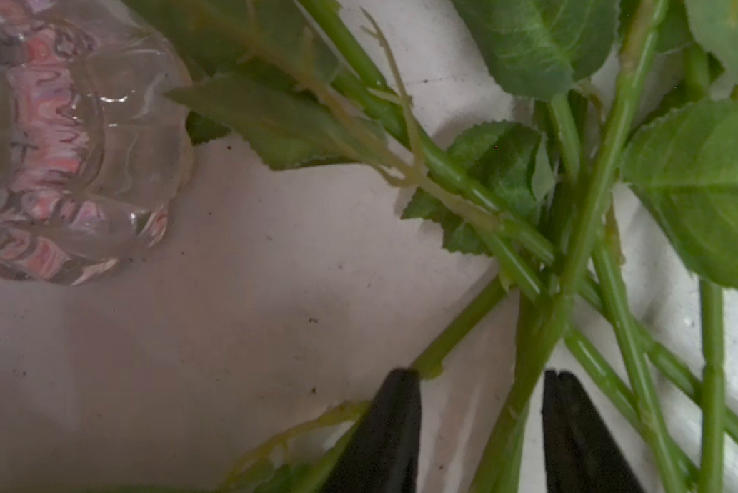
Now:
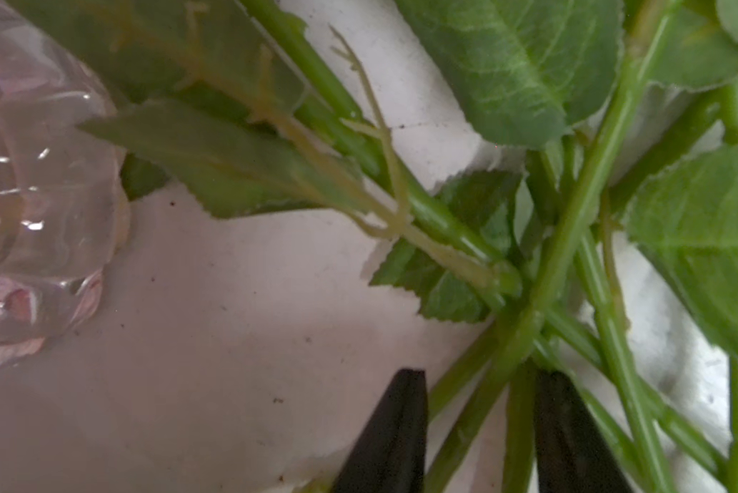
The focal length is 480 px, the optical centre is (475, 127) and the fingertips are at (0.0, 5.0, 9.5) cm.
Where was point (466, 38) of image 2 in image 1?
[491, 2]
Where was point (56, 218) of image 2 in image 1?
[133, 153]
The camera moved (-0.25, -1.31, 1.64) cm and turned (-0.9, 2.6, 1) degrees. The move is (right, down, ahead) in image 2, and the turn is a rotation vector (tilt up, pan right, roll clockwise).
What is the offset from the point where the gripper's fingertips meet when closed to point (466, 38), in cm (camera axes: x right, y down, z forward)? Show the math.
Same point in image 1: (491, 2)
Lens distortion: small, but non-square pixels can throw off triangulation
Depth by eye ≈ 8.3 cm
Right of the camera = (x − centre x) × depth ÷ focal length = (466 − 475) × 8.3 ÷ 480 = -0.2 cm
Down from the camera = (y − centre y) × depth ÷ focal length = (38 − 127) × 8.3 ÷ 480 = -1.5 cm
From the fingertips = (right, down, depth) − fingertips = (-0.2, -1.5, 8.3) − (0.0, 5.0, 9.5) = (-0.2, -6.5, -1.2) cm
Is that point where the fingertips would close? no
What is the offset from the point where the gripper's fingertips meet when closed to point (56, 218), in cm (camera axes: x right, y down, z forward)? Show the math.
Same point in image 1: (133, 153)
Lens distortion: small
With the camera's turn undone = (133, 153) rotated by (0.9, -2.6, -1) degrees = (100, 153)
Shift in y = 153 − 218 = -65 px
Pixels from centre = 153 − 127 = 26 px
Depth = (focal length × move down − pixels from centre × move ahead) ÷ shift = (480 × (-1.31) − 26 × 1.64) ÷ (-65) = (-628.8 − 42.64) ÷ (-65) = -671.44 ÷ (-65) = 10.3 cm
Right of the camera ≈ -9.0 cm
Down from the camera ≈ 1.8 cm
From the fingertips = (right, down, depth) − fingertips = (-9.0, 1.8, 10.3) − (0.0, 5.0, 9.5) = (-9.0, -3.2, 0.8) cm
Is that point where the fingertips would close? no
